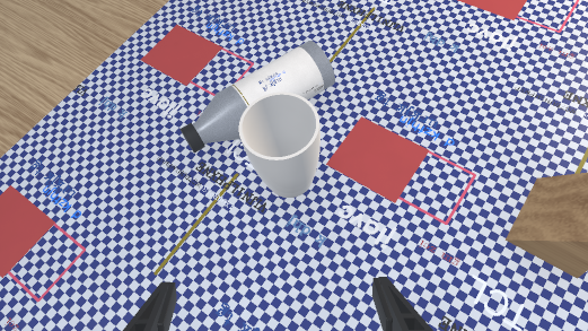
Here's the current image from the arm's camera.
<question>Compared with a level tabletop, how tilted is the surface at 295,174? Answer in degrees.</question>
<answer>approximately 86 degrees</answer>
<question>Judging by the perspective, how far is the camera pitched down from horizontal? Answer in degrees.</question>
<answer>approximately 61 degrees</answer>
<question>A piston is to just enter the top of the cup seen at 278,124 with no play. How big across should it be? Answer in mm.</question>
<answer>approximately 66 mm</answer>
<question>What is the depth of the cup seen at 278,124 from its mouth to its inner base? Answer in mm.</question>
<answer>approximately 98 mm</answer>
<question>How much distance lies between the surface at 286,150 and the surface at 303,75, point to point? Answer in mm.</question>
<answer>approximately 82 mm</answer>
